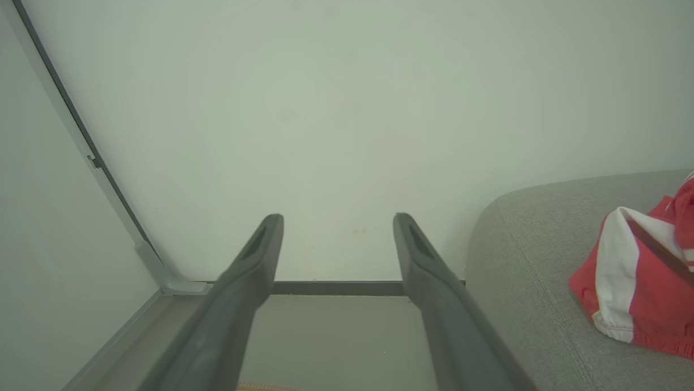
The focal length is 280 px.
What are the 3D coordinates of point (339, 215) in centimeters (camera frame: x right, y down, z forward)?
(-1.7, 4.7, 65.3)

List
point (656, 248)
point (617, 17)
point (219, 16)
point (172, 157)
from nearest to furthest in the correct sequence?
point (656, 248)
point (617, 17)
point (219, 16)
point (172, 157)

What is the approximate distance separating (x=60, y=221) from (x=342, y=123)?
2.294 feet

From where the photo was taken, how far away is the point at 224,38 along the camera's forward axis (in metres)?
0.534

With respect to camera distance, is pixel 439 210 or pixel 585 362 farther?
pixel 439 210

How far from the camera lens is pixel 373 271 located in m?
0.708

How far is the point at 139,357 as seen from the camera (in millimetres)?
712

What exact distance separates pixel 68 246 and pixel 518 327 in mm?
922

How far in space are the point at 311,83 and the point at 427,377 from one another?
611 mm

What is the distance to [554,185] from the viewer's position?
44.7cm

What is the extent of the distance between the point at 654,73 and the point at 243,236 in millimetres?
871

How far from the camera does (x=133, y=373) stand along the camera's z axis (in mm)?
668

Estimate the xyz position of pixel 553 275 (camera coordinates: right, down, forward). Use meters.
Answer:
(0.221, 0.085, 0.286)

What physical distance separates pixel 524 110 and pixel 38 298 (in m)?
1.045

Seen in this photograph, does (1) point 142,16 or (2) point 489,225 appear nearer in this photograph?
(2) point 489,225

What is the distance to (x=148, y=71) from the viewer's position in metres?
0.599

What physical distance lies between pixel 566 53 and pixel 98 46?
35.01 inches

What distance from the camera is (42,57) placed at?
62.4cm

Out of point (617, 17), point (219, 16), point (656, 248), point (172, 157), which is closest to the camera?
point (656, 248)

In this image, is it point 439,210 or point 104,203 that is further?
point 104,203

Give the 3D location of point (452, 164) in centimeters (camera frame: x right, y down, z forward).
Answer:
(20.2, -6.0, 53.8)

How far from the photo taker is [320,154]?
0.595 metres

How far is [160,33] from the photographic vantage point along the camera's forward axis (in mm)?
556
